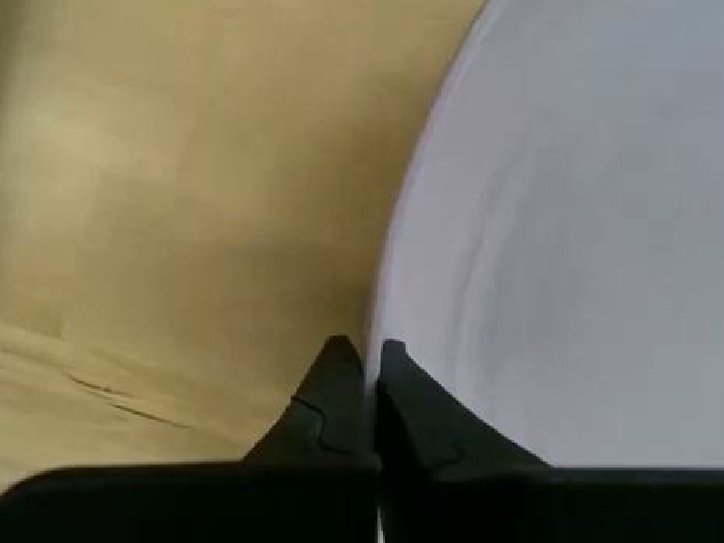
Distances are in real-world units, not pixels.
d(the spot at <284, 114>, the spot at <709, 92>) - 103mm
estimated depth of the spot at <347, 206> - 123mm
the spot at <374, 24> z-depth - 115mm
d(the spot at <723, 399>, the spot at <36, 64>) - 201mm
